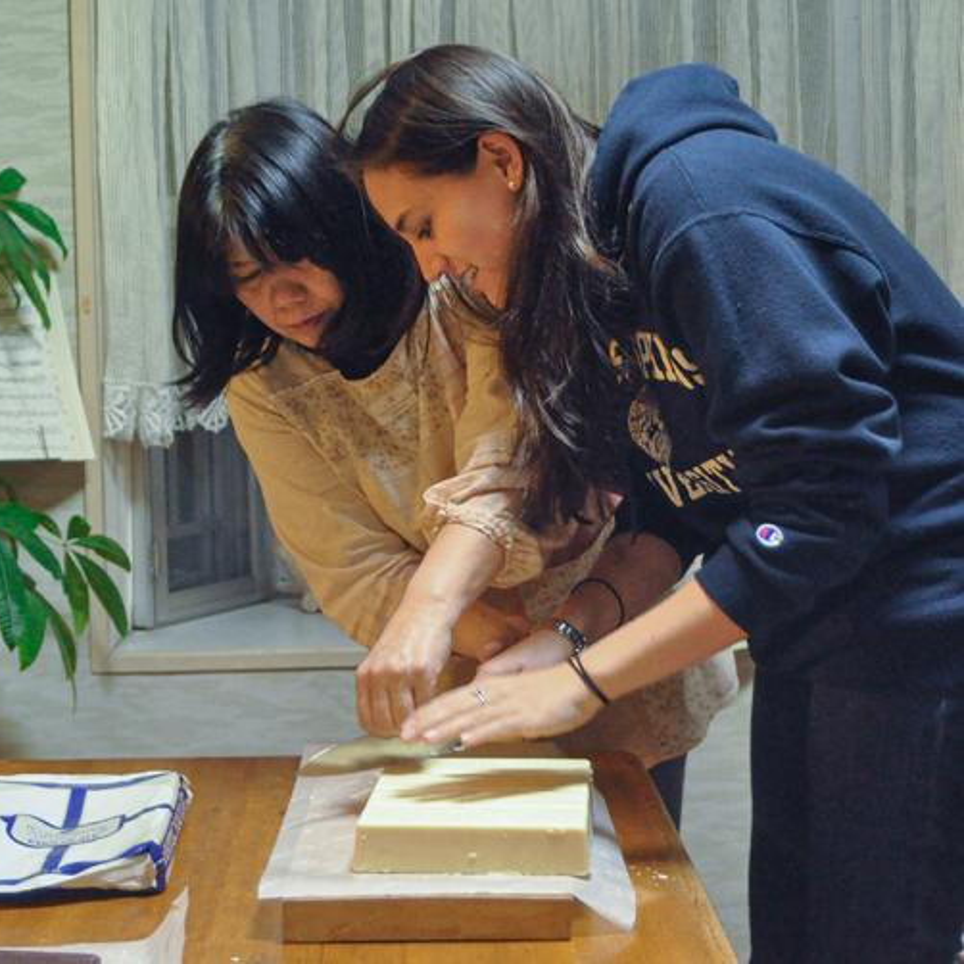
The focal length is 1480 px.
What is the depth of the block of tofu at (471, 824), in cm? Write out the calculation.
Edge pixels: (358, 815), (591, 820)
Actual size ≈ 17.9 cm
Size in the image = √((591 - 358)² + (820 - 815)²) = 233 px
Distance = focal length × actual size / size in the image = 1480 × 17.9 / 233 = 113.7 cm
